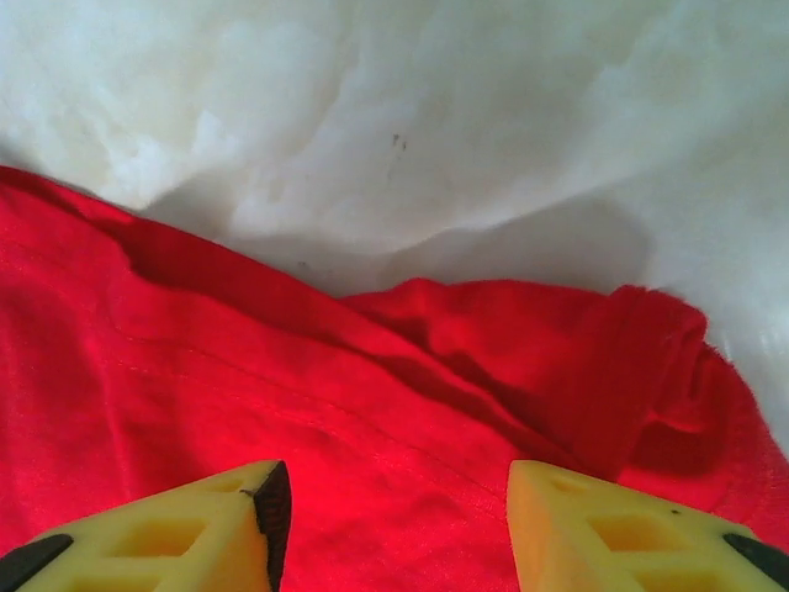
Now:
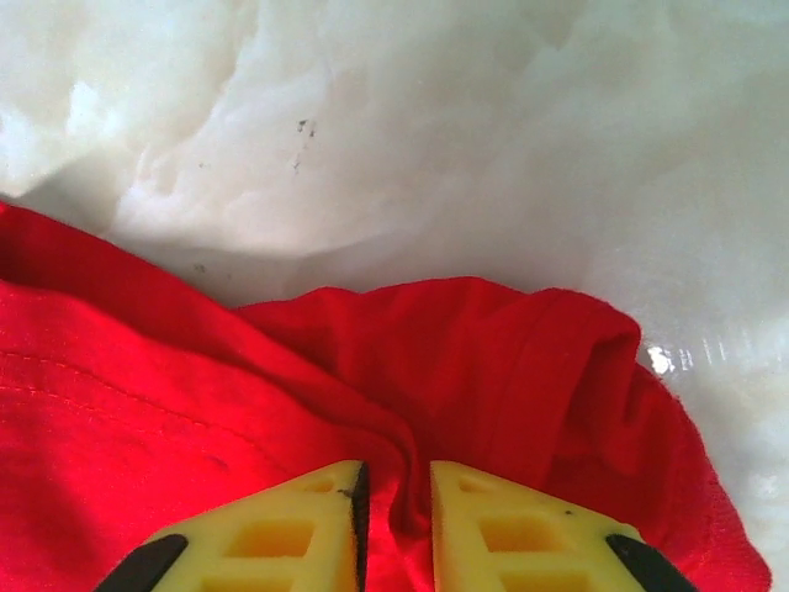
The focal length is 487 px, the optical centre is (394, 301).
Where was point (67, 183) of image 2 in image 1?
[189, 196]
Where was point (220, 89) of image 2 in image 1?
[324, 112]
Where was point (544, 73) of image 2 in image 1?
[607, 88]
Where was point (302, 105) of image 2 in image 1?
[396, 123]
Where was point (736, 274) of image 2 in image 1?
[783, 255]
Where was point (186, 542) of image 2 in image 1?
on the gripper
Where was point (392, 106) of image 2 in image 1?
[474, 121]
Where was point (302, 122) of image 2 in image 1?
[396, 137]
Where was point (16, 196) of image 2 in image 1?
[146, 209]
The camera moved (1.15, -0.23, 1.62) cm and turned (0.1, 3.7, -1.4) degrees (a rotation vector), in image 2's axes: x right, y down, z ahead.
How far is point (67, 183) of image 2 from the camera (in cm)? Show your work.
Same point in image 1: (189, 196)
Lens distortion: small
Corrected for the turn = (189, 196) rotated by (-0.1, -3.7, 1.4) degrees = (154, 188)
Parallax in x = 154 - 67 = 87 px
Pixels from centre = 154 - 394 = -240 px
Depth = (focal length * move right - pixels from centre * move ahead) / parallax = (487 * 1.15 - (-240) * 1.62) / 87 = (560.05 - (-388.8)) / 87 = 948.85 / 87 = 10.9 cm
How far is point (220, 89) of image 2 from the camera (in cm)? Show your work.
Same point in image 1: (324, 112)
Lens distortion: small
Corrected for the turn = (324, 112) rotated by (-0.1, -3.7, 1.4) degrees = (296, 109)
Parallax in x = 296 - 220 = 76 px
Pixels from centre = 296 - 394 = -98 px
Depth = (focal length * move right - pixels from centre * move ahead) / parallax = (487 * 1.15 - (-98) * 1.62) / 76 = (560.05 - (-158.76)) / 76 = 718.81 / 76 = 9.5 cm
